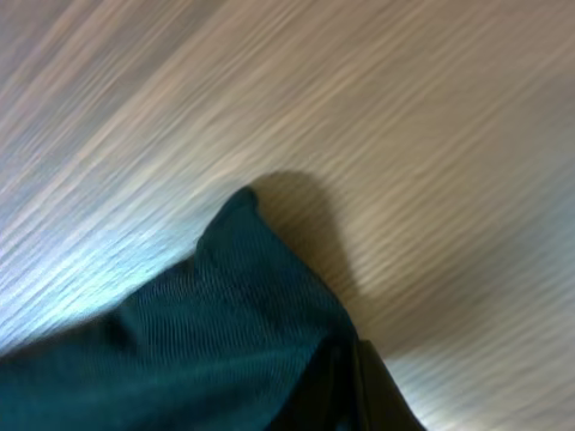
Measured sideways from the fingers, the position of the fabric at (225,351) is 0.03 m left.
